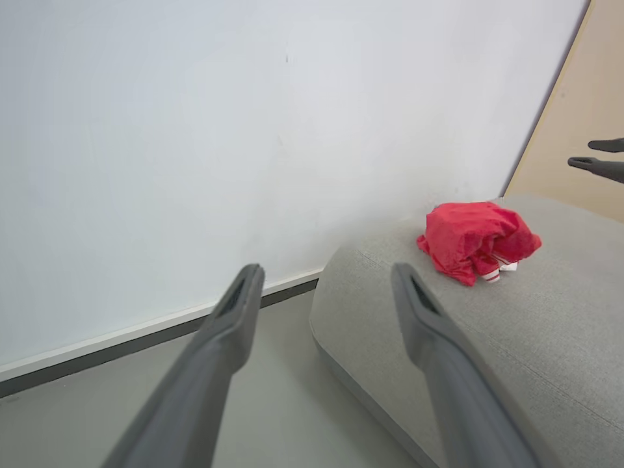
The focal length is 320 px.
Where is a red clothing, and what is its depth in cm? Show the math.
Location: (479, 236)
Opposite edges: (435, 268), (510, 210)
Span in pixels = √((510 − 435)² + (268 − 210)²) = 95 px
Physical span ≈ 14.2 cm
Depth = focal length × physical span ÷ span in pixels = 320 × 14.2 ÷ 95 = 47.8 cm
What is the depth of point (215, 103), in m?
0.54
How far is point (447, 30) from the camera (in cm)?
81.1
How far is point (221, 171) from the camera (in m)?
0.61
